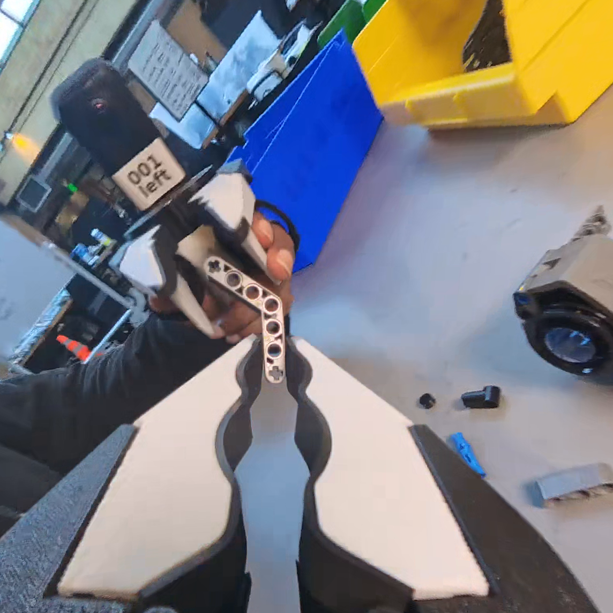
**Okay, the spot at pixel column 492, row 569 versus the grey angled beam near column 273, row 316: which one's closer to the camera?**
spot at pixel column 492, row 569

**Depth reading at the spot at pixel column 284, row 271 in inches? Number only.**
9.2

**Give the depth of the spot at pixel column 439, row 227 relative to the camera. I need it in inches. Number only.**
13.0

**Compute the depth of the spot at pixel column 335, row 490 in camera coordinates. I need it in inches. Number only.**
2.9

